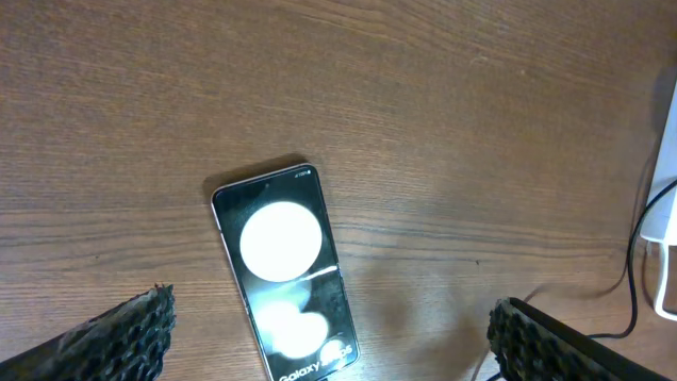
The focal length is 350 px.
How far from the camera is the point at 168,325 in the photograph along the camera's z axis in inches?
3.71

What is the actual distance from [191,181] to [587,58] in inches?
14.77

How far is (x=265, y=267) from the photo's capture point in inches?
9.24

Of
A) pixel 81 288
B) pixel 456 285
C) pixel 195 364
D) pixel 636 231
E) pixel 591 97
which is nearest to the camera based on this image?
pixel 81 288

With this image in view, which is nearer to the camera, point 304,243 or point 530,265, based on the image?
point 304,243

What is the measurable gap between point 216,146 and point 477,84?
0.702 feet

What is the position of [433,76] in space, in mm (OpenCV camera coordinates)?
(75, -90, 271)

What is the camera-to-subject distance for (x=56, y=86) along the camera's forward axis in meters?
0.184

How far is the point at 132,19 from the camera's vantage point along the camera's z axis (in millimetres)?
193

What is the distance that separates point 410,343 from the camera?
0.986 feet

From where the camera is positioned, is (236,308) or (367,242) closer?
(236,308)

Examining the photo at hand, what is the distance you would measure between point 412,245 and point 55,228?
0.789 ft

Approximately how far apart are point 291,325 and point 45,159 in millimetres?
181

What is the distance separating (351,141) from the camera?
0.829ft

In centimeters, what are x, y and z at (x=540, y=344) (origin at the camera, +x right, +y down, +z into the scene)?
(4.6, 3.5, 7.8)

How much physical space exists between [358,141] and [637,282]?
1.378 feet

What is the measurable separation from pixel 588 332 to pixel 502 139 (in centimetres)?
27.2

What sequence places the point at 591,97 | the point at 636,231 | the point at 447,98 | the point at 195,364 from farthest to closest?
the point at 636,231 → the point at 591,97 → the point at 447,98 → the point at 195,364

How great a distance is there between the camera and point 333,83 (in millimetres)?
241

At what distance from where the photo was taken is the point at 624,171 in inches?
14.96

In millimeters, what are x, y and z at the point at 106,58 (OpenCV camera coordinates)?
(-129, -74, 191)

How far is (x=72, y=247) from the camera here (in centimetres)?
19.7
